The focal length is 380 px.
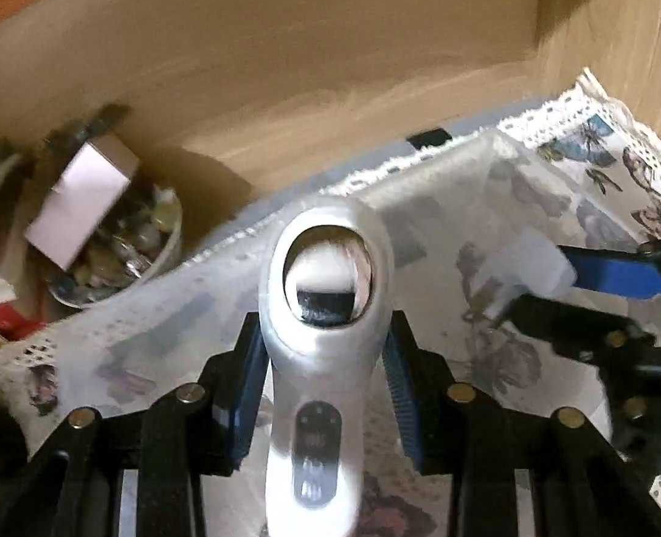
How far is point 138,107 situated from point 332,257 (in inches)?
7.95

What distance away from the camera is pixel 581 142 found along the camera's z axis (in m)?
0.290

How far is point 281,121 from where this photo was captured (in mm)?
280

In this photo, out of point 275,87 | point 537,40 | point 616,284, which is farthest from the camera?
point 537,40

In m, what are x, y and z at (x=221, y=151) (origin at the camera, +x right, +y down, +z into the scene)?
(-0.086, -0.090, 0.273)

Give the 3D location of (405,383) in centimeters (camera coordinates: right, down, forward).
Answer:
(1.8, 2.9, 8.9)

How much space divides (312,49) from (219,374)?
0.811ft

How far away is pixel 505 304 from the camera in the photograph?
0.439 ft

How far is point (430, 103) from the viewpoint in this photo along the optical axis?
33.3 cm

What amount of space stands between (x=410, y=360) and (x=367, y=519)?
10.4 cm

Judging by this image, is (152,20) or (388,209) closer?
(152,20)

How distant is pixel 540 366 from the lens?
0.180 meters

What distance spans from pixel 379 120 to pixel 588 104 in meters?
0.231

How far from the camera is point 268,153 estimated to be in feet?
0.968

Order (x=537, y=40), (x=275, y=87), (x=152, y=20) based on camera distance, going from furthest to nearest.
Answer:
(x=537, y=40) > (x=275, y=87) > (x=152, y=20)

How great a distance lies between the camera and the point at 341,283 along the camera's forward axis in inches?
4.20

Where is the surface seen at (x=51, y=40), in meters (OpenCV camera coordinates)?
(-0.176, -0.136, 0.151)

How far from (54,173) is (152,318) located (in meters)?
0.104

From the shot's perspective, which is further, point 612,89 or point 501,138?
point 612,89

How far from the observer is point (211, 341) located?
8.24 inches

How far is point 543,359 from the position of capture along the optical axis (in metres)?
0.182

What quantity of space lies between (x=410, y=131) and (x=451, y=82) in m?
0.068

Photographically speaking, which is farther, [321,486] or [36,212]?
[36,212]
